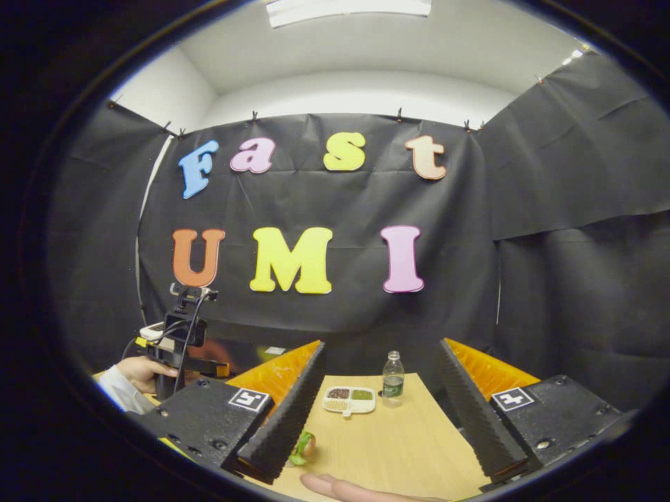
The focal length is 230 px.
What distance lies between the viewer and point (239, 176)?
3.132 feet

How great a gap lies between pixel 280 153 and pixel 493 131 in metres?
1.08

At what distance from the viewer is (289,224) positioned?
929 mm

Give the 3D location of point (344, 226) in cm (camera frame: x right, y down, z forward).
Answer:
(3.8, -11.3, 93.1)

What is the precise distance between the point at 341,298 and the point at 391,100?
49.20 inches

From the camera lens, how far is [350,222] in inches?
36.66

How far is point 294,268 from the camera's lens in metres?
0.92

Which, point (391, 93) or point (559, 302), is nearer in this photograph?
point (559, 302)

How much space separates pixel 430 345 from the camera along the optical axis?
0.86 m

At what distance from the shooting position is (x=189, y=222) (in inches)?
36.89

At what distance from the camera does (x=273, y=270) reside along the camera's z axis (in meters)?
0.91

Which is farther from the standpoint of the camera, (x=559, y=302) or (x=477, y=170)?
(x=477, y=170)

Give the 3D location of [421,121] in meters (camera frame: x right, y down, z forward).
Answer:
(0.431, -0.808, 0.961)

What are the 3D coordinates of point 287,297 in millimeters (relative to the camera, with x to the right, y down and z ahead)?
(-204, 216, 909)

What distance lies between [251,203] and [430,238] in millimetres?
806

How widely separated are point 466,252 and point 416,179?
1.444 feet

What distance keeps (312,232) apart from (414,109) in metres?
0.99

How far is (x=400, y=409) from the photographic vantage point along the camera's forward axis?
1.591 ft

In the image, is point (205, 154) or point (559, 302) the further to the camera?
point (205, 154)

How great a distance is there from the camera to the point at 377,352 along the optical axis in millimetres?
863

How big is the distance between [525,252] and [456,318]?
44.9 cm
